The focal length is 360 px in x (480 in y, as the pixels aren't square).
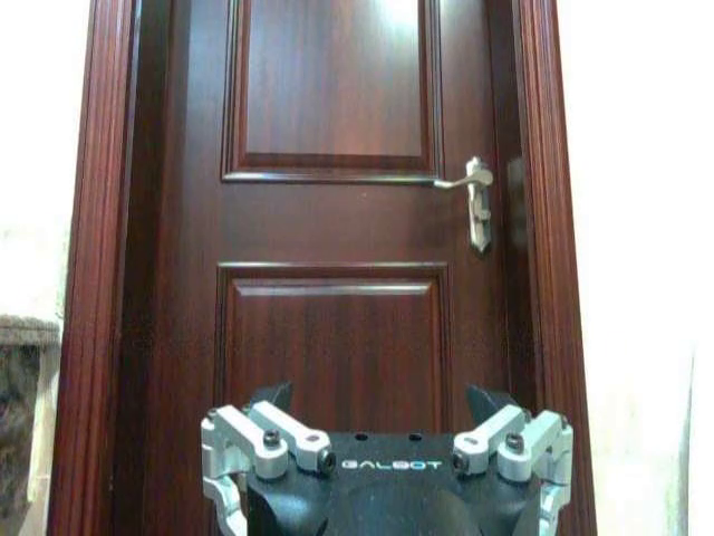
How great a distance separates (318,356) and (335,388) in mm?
55

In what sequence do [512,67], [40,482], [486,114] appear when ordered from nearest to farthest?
[40,482], [512,67], [486,114]

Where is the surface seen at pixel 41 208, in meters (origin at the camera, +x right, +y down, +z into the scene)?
(-0.570, -0.087, 0.635)

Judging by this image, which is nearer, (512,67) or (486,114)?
(512,67)

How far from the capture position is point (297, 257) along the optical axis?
70.7cm

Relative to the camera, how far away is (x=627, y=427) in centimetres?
62.2

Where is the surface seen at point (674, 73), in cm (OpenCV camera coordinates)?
(60.6, -29.3, 70.1)

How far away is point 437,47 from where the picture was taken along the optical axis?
0.781m

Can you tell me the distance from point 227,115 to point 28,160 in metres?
0.349

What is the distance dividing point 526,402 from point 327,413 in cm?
36.3

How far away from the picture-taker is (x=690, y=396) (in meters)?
0.634

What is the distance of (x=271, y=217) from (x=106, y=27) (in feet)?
1.173

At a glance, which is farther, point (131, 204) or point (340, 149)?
point (340, 149)

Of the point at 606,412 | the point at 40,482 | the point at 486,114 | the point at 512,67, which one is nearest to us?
the point at 40,482

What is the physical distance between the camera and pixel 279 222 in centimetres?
71.1

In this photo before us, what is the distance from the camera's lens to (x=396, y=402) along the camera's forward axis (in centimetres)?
69.8

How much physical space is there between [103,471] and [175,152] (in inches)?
17.14

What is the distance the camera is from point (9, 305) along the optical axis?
599 mm

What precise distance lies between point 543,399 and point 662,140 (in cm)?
44.4

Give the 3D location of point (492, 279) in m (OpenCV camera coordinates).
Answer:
(0.262, 0.010, 0.733)

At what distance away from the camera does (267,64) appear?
745 mm

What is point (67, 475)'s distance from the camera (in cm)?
52.6

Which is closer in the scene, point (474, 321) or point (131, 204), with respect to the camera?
point (131, 204)
